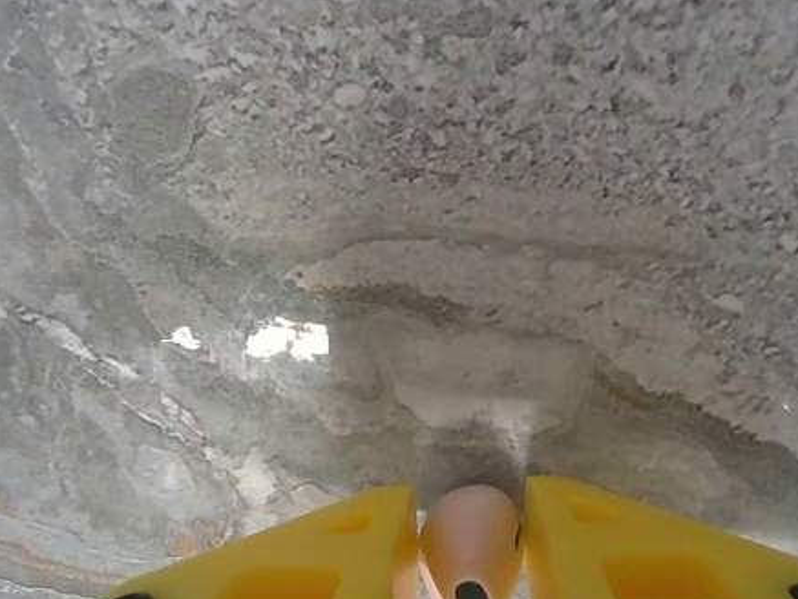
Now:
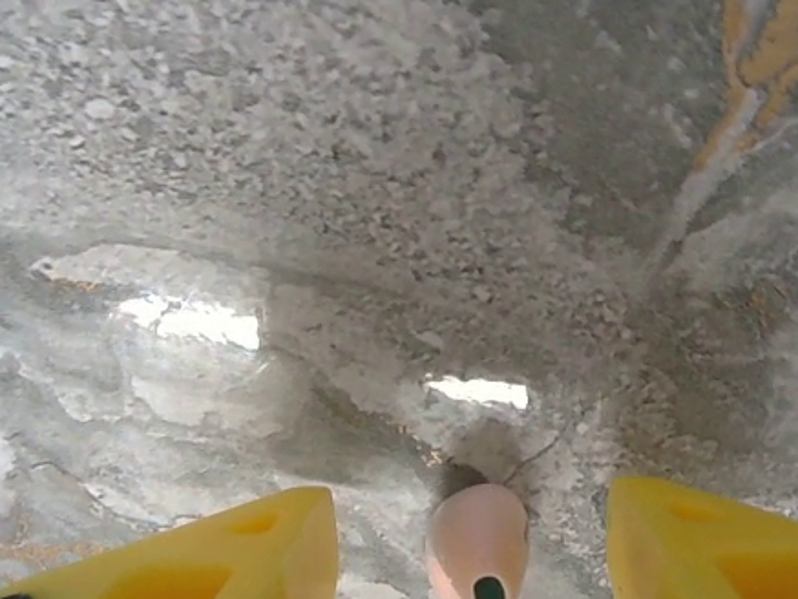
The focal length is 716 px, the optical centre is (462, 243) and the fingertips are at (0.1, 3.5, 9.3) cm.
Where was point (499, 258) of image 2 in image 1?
out of view
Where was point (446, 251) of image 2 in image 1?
[746, 199]
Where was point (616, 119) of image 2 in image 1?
out of view
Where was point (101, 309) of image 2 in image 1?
[359, 314]
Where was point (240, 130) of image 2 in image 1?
[505, 95]
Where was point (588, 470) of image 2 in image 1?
out of view
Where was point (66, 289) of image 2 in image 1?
[321, 297]
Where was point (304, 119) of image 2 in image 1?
[577, 71]
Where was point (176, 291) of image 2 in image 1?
[438, 284]
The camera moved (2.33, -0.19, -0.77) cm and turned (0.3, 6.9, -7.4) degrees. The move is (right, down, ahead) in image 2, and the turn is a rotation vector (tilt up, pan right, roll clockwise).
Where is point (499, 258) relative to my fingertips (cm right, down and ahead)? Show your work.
Same point in image 1: out of view, so can't triangulate
Depth: about 8.7 cm
Right of the camera = (x - centre x) * depth / focal length = (499 - 462) * 8.7 / 716 = 0.4 cm
Down from the camera = (y - centre y) * depth / focal length = (258 - 243) * 8.7 / 716 = 0.2 cm
From the fingertips = (right, down, depth) - fingertips = (0.4, 0.2, 8.7) - (0.1, 3.5, 9.3) = (0.3, -3.3, -0.6) cm
Between the fingers? no
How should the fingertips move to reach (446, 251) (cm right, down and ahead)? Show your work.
Same point in image 1: (746, 199)
Lens distortion: small
Corrected for the turn = (746, 199) rotated by (-0.3, -6.9, 7.4) degrees = (653, 234)
Parallax in x = 653 - 446 = 207 px
Pixels from centre = 653 - 462 = 191 px
Depth = (focal length * move right - pixels from centre * move ahead) / parallax = (716 * 2.33 - 191 * (-0.77)) / 207 = (1668.28 - (-147.07)) / 207 = 1815.35 / 207 = 8.8 cm
Right of the camera = (x - centre x) * depth / focal length = (446 - 462) * 8.8 / 716 = -0.2 cm
Down from the camera = (y - centre y) * depth / focal length = (251 - 243) * 8.8 / 716 = 0.1 cm
From the fingertips = (right, down, depth) - fingertips = (-0.2, 0.1, 8.8) - (0.1, 3.5, 9.3) = (-0.3, -3.4, -0.5) cm
Between the fingers? no
